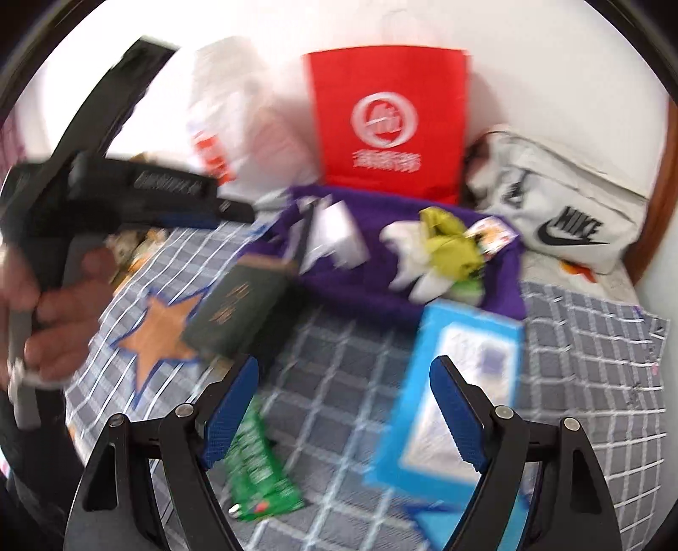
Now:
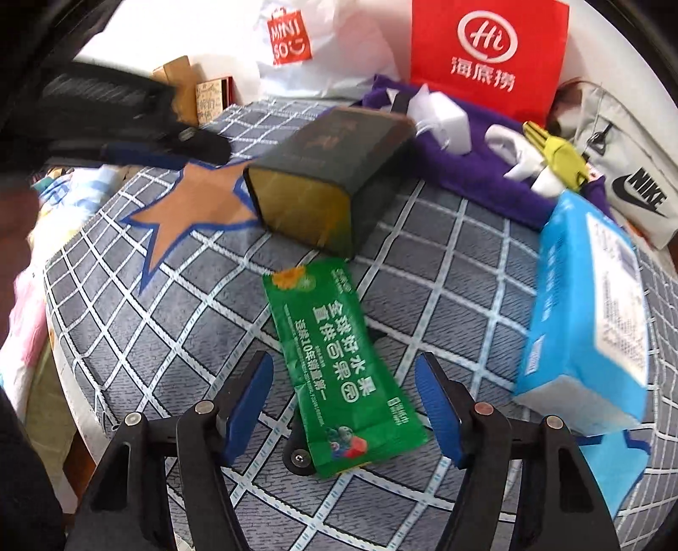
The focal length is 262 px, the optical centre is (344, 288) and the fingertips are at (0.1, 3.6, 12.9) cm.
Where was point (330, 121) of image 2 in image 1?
[230, 284]
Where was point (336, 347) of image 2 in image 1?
[248, 450]
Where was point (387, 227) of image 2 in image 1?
[285, 359]
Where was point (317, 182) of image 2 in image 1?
[217, 353]
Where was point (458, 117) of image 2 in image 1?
[347, 235]
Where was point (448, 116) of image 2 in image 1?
[339, 236]
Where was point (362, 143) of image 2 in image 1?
[247, 310]
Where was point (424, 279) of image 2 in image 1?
[310, 398]
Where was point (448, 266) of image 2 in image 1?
[327, 387]
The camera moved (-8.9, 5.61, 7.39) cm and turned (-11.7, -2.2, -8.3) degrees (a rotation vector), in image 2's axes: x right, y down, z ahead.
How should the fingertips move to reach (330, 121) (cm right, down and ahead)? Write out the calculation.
Match in image 1: (230, 284)
Lens distortion: too large to triangulate
Depth ≈ 16.9 cm
Right of the camera ≈ -1.1 cm
Down from the camera ≈ -12.6 cm
Offset = (right, down, depth) - fingertips = (-1.1, -12.6, 16.9) - (0.1, 3.6, 12.9) = (-1.2, -16.2, 4.0) cm
Between the fingers? no
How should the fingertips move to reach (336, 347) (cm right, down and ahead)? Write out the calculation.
Match in image 1: (248, 450)
Lens distortion: too large to triangulate
Depth ≈ 13.8 cm
Right of the camera = (x - centre x) * depth / focal length = (336 - 344) * 13.8 / 262 = -0.4 cm
Down from the camera = (y - centre y) * depth / focal length = (347 - 288) * 13.8 / 262 = 3.1 cm
Offset = (right, down, depth) - fingertips = (-0.4, 3.1, 13.8) - (0.1, 3.6, 12.9) = (-0.5, -0.5, 0.9) cm
Between the fingers? maybe
